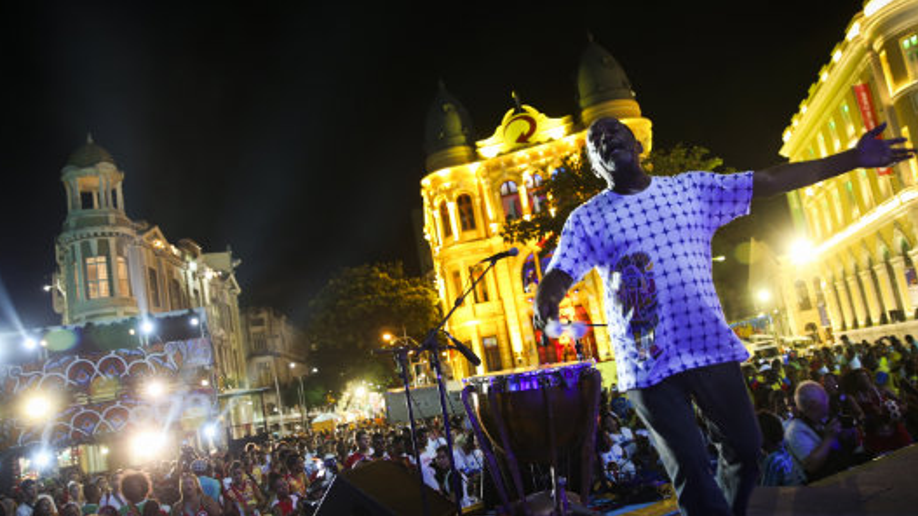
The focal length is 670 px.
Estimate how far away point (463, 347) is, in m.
4.55
